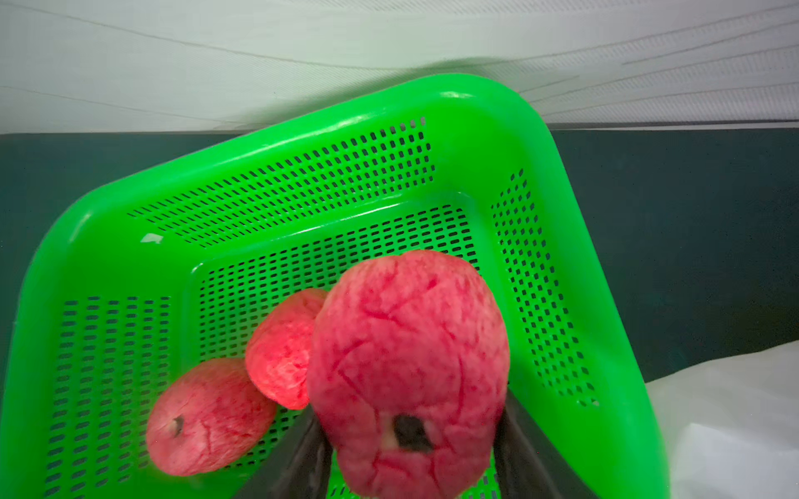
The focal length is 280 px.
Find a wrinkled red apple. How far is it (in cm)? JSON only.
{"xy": [212, 416], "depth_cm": 18.7}
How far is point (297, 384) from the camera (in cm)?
18.1
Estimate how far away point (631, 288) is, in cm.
23.2
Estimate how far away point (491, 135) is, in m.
0.185
